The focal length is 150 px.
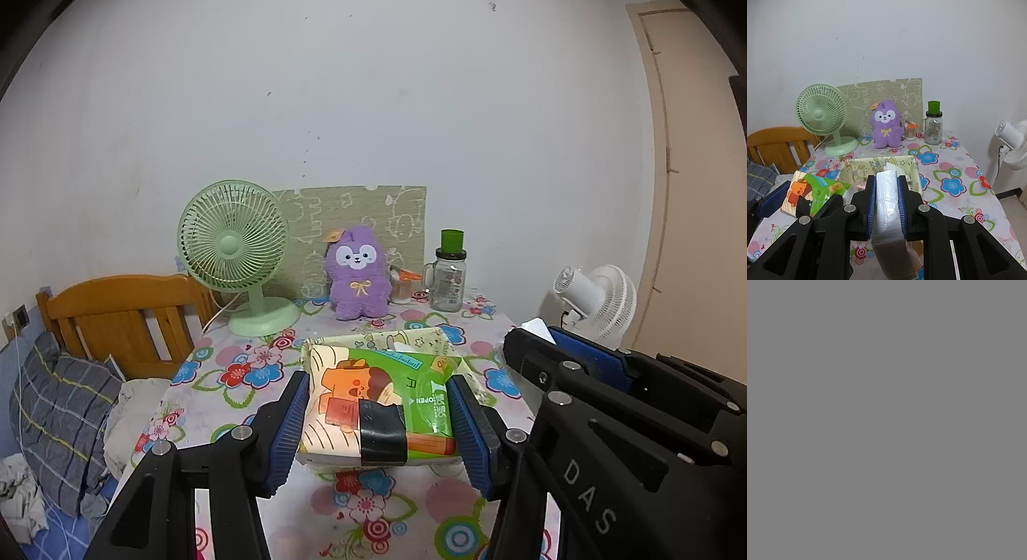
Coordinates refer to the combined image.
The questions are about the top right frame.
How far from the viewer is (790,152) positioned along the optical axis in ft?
2.783

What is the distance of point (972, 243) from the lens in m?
0.047

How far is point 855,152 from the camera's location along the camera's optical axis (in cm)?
64.1

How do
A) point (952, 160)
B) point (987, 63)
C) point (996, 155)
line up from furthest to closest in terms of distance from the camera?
point (996, 155) → point (987, 63) → point (952, 160)

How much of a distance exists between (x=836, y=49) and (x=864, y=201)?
28.92 inches

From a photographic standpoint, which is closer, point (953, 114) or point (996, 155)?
point (953, 114)

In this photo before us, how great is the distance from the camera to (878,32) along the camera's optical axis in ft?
1.813

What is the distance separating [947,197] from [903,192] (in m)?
0.328

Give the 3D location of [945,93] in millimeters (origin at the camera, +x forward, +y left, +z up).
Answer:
(662, -286, 229)

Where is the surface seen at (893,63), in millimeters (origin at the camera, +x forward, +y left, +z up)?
(619, -30, 354)

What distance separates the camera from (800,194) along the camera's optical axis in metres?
0.119

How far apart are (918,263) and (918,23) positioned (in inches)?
30.81

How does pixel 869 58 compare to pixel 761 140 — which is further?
pixel 761 140

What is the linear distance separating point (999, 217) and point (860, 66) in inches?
30.68

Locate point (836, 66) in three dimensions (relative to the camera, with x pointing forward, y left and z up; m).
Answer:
(0.631, 0.249, 0.362)

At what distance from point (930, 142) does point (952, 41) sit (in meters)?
0.511

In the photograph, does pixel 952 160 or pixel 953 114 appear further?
pixel 953 114

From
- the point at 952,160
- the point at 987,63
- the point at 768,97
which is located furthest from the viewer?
the point at 768,97

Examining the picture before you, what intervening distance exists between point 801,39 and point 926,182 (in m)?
0.892

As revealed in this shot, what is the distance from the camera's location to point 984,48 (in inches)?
20.80

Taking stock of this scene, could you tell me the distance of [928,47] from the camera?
57.1cm

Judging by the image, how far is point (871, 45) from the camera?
1.906 ft

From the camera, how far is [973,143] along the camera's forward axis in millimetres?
762
